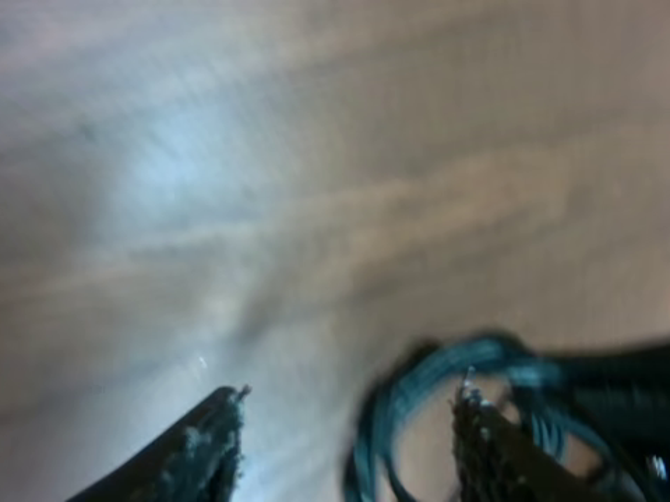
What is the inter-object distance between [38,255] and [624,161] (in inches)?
20.58

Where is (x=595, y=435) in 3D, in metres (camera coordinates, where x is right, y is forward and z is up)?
(0.109, 0.183, -0.077)

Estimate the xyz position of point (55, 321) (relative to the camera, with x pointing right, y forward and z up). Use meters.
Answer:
(-0.155, 0.257, -0.039)

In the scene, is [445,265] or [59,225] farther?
[445,265]

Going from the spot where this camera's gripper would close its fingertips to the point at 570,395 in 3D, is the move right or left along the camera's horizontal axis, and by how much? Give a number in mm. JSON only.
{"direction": "right", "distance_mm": 92}

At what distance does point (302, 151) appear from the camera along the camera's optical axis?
1.010ft

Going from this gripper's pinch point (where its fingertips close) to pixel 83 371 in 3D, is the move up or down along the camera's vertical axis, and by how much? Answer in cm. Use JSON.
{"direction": "down", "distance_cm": 3.6}

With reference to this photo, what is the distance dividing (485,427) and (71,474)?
28.4 centimetres

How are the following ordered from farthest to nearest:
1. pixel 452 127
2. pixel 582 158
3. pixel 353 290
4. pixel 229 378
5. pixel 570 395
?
pixel 582 158
pixel 452 127
pixel 353 290
pixel 229 378
pixel 570 395

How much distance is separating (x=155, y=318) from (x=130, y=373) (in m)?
0.035

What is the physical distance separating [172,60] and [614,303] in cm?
49.0

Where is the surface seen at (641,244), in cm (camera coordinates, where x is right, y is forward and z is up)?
(34.6, 49.4, 0.7)

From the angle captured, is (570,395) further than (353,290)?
No

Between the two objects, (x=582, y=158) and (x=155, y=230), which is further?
(x=582, y=158)

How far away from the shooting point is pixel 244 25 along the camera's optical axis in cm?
28.2

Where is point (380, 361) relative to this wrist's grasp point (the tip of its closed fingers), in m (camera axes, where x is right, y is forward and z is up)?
(0.033, 0.261, -0.054)

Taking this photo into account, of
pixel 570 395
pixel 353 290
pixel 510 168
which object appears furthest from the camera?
pixel 510 168

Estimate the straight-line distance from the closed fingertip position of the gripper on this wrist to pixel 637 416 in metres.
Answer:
0.133

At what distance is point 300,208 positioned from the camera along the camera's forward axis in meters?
0.312

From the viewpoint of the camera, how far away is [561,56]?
406 mm

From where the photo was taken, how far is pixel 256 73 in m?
0.289

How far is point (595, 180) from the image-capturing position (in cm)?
44.6

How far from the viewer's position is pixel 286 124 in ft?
0.988

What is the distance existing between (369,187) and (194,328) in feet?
0.509

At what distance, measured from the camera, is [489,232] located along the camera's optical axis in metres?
0.391

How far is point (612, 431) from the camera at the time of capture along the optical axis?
0.579 feet

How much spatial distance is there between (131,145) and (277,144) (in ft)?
0.285
